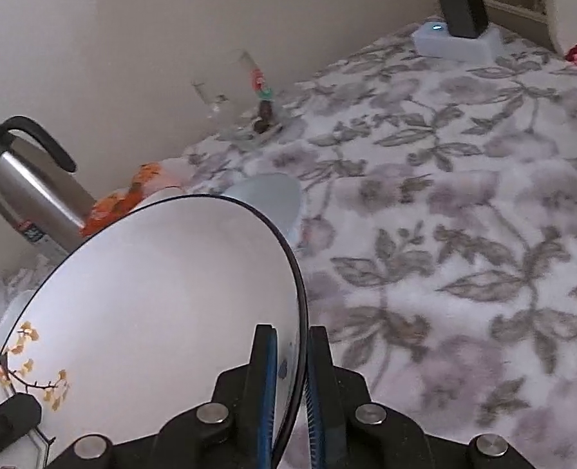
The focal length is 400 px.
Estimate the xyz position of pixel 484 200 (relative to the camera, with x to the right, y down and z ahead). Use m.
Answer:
(0.152, -0.026, 0.280)

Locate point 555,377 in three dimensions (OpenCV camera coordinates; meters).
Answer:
(0.152, 0.082, 0.178)

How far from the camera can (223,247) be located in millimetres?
177

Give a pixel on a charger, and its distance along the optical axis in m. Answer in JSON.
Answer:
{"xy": [458, 29], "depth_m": 0.388}

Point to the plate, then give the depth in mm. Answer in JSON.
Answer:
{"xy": [161, 312], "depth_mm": 185}

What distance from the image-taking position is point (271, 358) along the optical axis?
0.105 m

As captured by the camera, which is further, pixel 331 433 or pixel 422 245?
pixel 422 245

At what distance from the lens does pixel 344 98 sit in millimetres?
480

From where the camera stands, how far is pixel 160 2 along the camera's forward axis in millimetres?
505

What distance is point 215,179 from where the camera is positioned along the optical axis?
50.4 centimetres

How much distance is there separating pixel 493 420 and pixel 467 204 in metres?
0.166

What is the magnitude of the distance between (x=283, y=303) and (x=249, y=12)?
1.773ft

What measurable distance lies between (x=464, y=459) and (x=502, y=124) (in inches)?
13.13

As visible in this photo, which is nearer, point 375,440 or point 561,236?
point 375,440

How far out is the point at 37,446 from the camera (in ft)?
0.484

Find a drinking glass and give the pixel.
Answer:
(231, 94)

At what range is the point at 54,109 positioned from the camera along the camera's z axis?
0.569 m

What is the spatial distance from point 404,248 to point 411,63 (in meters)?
0.294

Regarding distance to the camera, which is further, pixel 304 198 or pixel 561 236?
pixel 304 198

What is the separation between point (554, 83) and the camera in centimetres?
31.5
